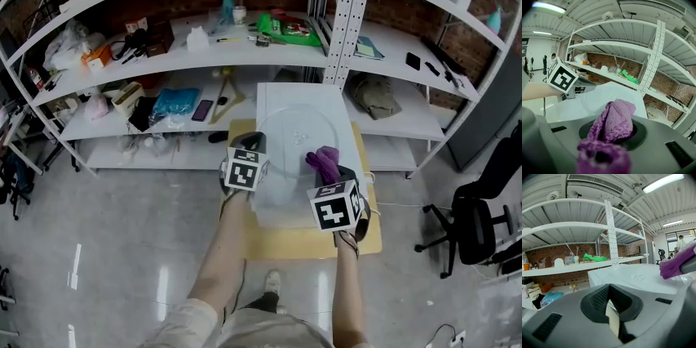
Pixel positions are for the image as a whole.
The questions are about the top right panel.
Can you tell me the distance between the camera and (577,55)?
130.7 cm

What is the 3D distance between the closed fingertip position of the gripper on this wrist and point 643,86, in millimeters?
539

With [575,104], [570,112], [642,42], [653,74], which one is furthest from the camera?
[642,42]

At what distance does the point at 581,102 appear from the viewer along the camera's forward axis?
6.72 inches

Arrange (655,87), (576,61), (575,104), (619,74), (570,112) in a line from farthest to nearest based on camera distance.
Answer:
(576,61) → (655,87) → (619,74) → (575,104) → (570,112)

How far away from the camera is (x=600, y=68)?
943 mm

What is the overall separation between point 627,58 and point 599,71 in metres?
0.73

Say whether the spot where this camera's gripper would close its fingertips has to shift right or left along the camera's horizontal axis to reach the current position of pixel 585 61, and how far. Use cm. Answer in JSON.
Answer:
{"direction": "left", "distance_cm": 51.1}

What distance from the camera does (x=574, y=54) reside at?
1919mm

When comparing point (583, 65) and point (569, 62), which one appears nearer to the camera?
point (583, 65)

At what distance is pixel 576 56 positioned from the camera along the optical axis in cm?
128.2

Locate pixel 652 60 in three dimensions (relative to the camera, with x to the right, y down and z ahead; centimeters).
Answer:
(43.6, -28.0, 39.0)

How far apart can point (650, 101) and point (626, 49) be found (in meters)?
1.29

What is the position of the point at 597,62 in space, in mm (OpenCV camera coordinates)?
(-206, -428, 856)

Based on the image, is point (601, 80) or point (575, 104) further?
point (601, 80)

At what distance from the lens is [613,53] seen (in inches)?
43.66

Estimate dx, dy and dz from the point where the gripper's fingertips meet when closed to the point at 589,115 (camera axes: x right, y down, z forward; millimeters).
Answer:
(-63, 28, 31)

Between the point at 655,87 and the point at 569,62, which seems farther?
the point at 569,62

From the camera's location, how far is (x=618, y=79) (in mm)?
601

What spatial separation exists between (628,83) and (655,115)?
760mm

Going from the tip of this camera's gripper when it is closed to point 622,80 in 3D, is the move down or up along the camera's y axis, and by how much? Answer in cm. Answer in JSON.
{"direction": "up", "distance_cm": 13.6}

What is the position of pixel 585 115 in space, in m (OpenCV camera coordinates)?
(-0.069, 0.083, 0.131)

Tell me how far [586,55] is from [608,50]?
0.79 m

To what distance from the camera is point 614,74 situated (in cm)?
68.3

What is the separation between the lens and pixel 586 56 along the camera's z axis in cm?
134.0

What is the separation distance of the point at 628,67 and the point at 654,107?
1001 mm

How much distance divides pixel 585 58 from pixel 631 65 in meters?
1.26
